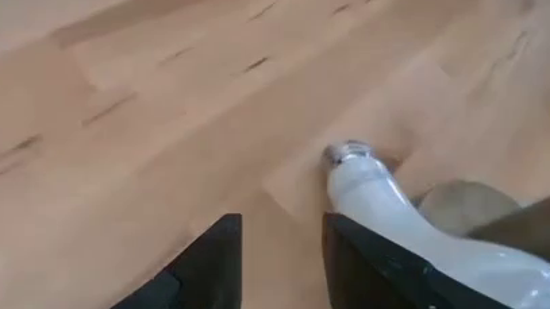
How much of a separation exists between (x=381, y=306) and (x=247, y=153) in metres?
0.159

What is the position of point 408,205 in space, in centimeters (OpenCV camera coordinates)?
(6.1, 2.4, 20.6)

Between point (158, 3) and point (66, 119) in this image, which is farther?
point (158, 3)

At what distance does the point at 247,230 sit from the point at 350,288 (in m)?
0.121

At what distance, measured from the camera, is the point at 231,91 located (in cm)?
24.4

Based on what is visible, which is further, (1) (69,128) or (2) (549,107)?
(2) (549,107)

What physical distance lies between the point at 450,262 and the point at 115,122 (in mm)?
157

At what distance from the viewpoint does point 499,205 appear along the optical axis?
0.250 meters

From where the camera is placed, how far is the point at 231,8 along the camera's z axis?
0.917 ft

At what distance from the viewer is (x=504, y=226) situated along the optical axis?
0.213m

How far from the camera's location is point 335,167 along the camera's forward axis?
0.757ft

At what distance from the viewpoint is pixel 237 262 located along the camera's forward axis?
0.086 m

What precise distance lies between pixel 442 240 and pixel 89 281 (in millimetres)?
140

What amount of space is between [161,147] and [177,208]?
32 millimetres

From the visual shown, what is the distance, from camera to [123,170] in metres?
0.193

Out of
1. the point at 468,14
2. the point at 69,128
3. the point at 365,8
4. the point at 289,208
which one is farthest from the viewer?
the point at 468,14

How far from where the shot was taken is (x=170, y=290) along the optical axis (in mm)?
65

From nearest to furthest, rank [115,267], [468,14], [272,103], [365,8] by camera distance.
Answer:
1. [115,267]
2. [272,103]
3. [365,8]
4. [468,14]

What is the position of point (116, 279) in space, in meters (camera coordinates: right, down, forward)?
(-0.062, 0.049, 0.167)

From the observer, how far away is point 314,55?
28.6 cm

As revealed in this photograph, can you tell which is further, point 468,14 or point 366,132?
point 468,14

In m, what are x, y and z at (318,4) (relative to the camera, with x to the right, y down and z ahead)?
(0.030, -0.106, 0.315)

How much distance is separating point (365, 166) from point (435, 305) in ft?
0.524
